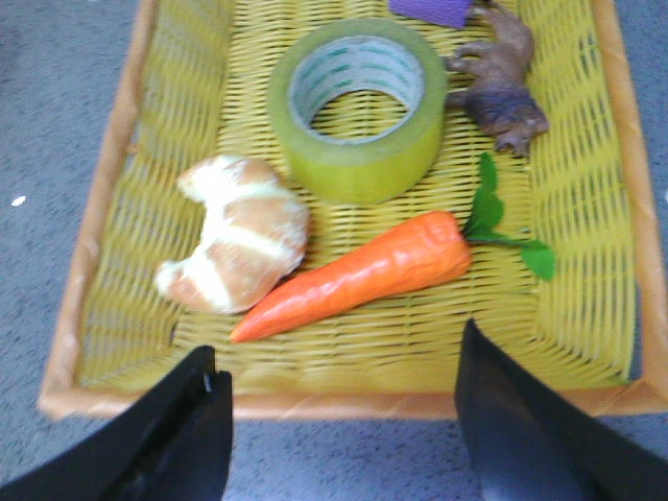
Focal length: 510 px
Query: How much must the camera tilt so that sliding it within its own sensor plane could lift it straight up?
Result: 68°.
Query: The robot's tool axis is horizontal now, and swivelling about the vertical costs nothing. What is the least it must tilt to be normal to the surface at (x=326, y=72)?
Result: 6°.
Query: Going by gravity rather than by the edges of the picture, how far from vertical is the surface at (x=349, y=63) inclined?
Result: 4°.
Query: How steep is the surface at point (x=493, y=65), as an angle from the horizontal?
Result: 8°.
